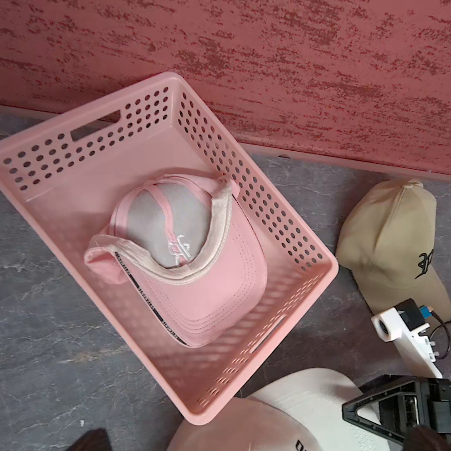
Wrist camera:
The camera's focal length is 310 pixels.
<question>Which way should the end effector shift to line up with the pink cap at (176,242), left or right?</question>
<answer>From the hand's current position, the pink cap at (176,242) is to the left.</answer>
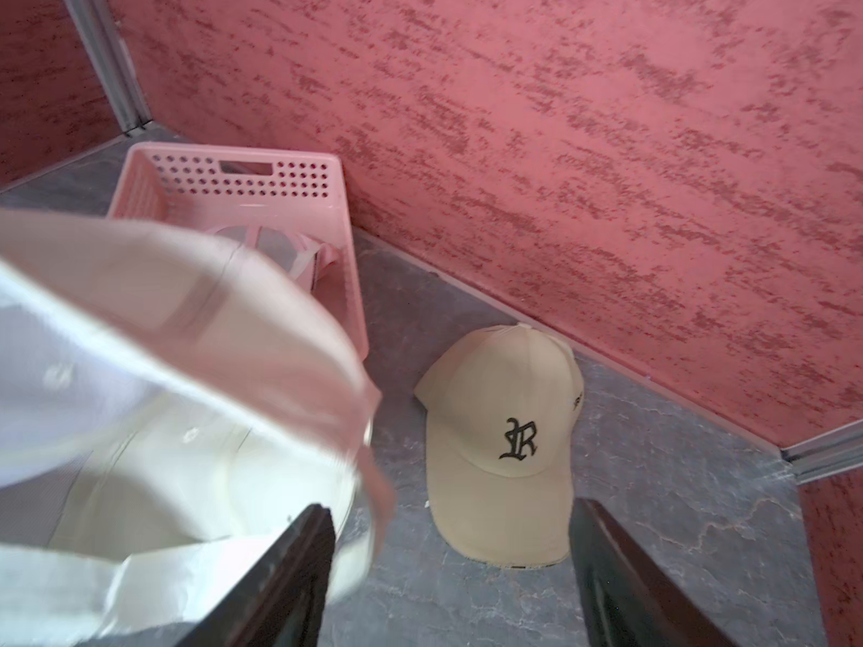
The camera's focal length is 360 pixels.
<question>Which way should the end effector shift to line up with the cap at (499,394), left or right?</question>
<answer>From the hand's current position, the cap at (499,394) is to the right.</answer>
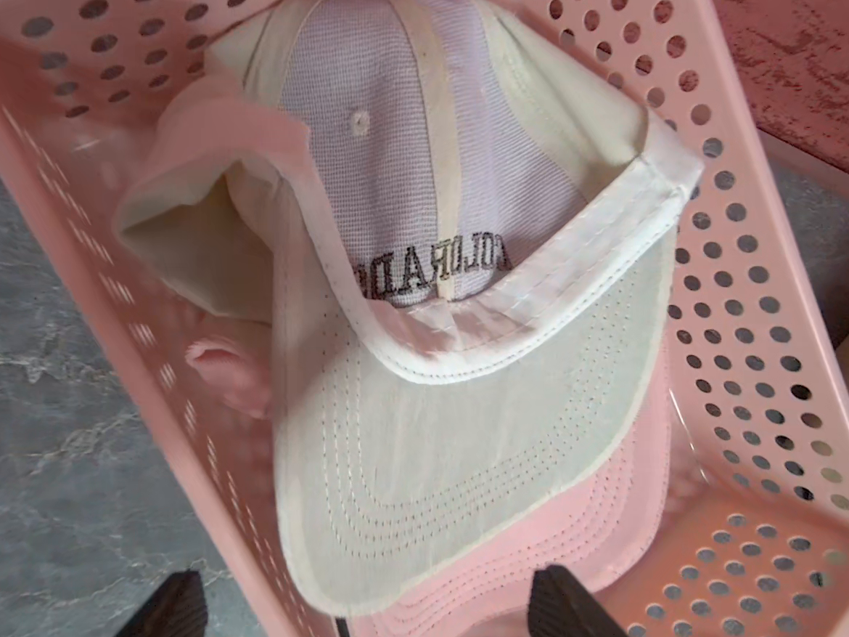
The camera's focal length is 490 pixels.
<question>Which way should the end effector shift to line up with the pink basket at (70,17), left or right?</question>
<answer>From the hand's current position, the pink basket at (70,17) is to the left.</answer>
